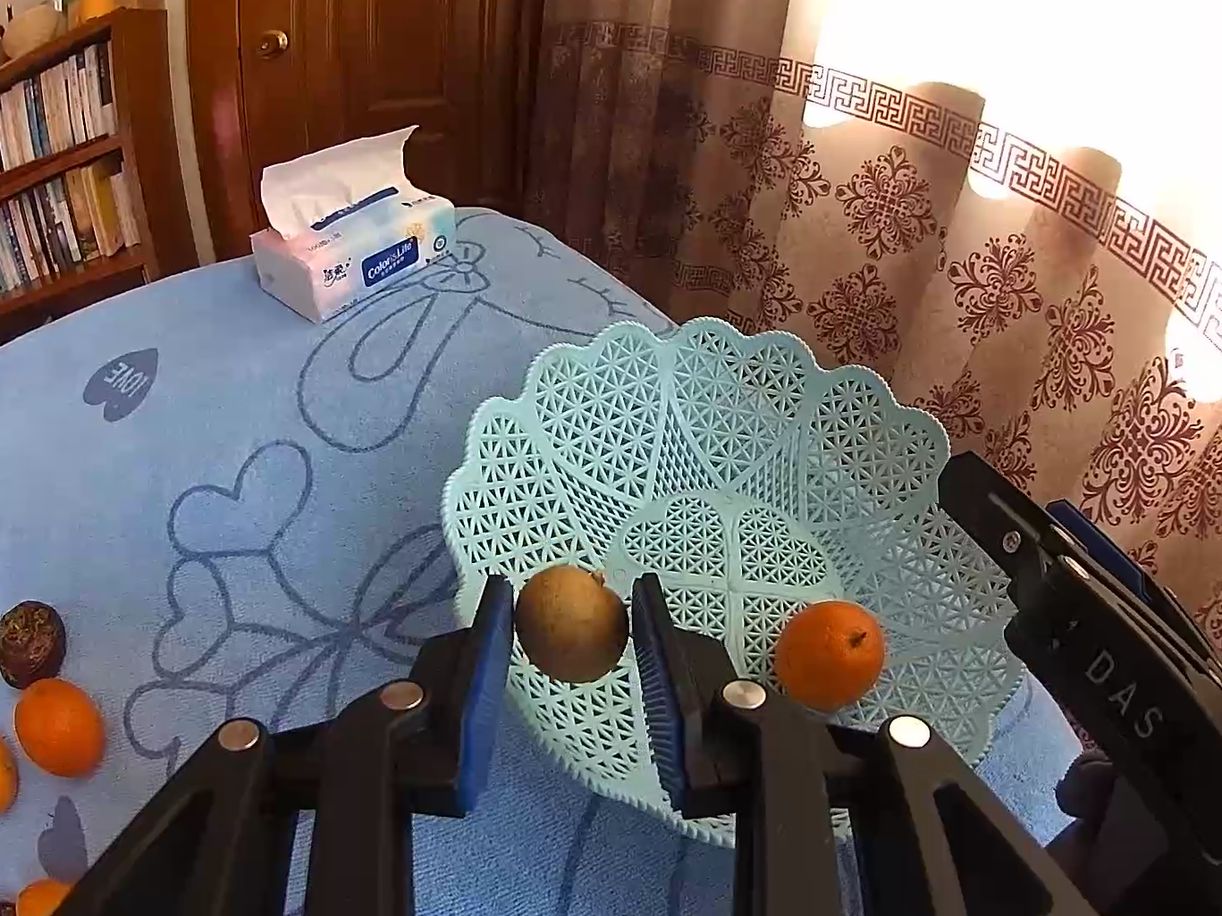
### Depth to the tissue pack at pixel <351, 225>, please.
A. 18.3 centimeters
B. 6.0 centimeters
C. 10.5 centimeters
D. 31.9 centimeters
D.

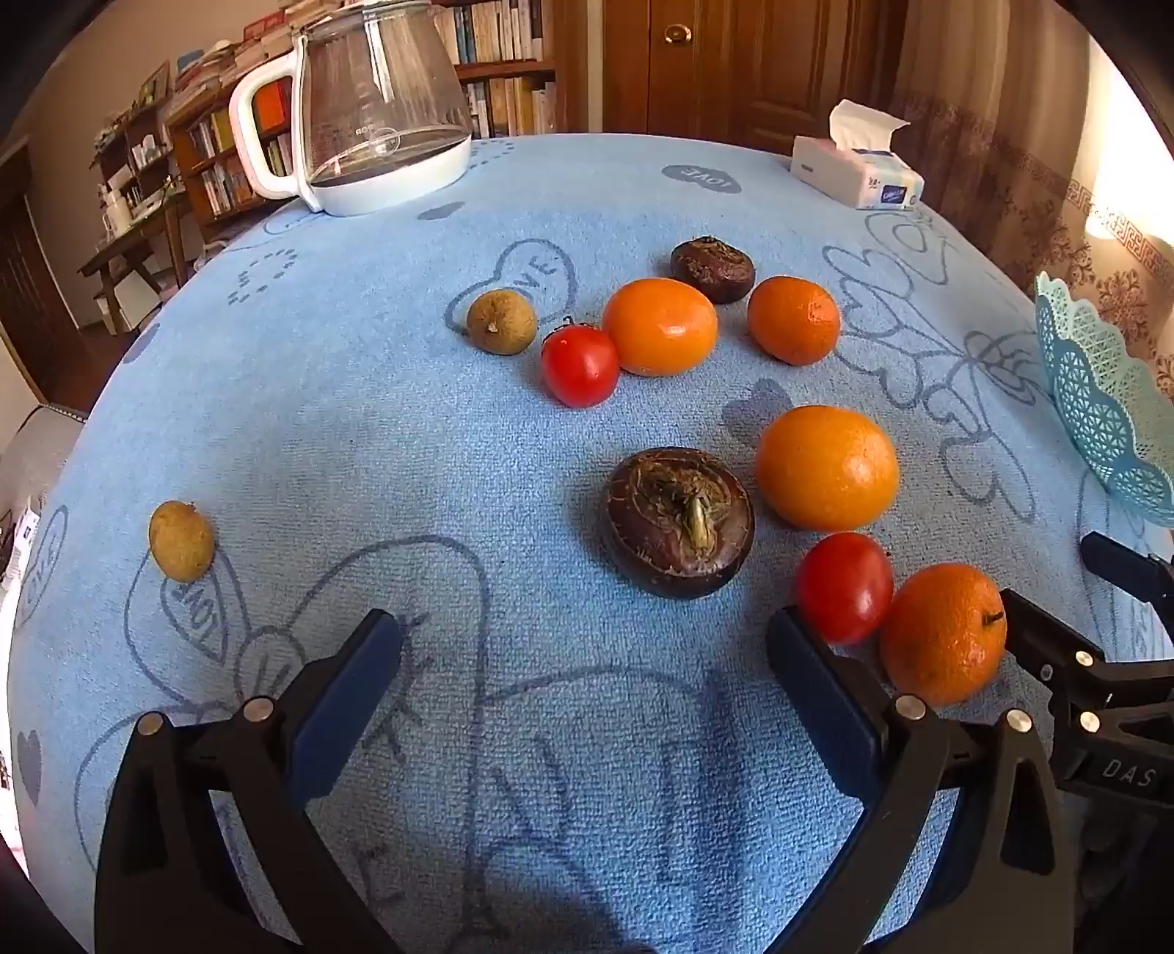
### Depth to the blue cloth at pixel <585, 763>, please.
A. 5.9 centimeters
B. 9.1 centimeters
B.

